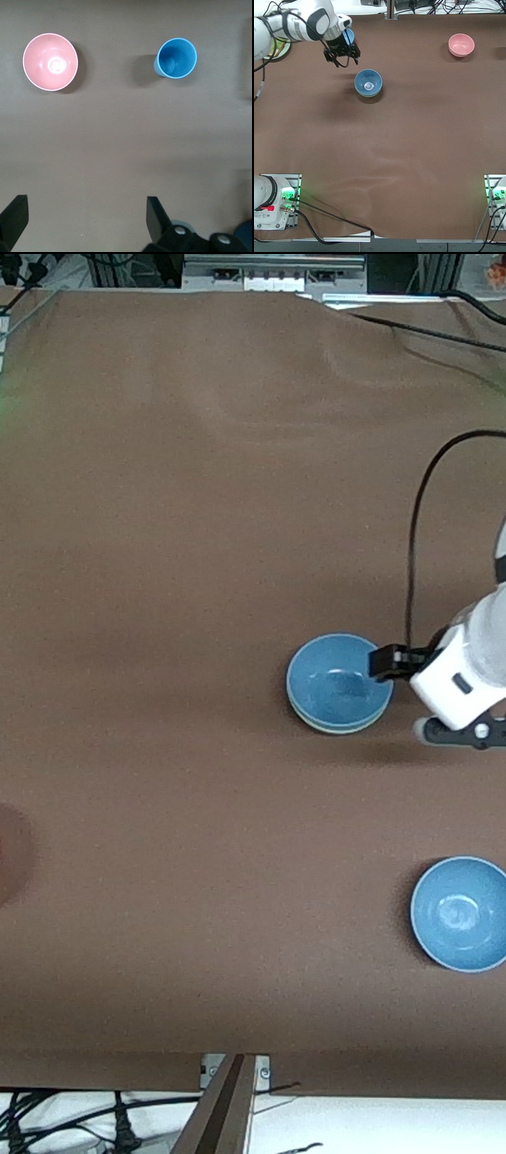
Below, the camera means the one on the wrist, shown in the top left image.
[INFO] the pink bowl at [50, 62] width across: 13.3 centimetres
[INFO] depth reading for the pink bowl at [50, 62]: 53.1 centimetres
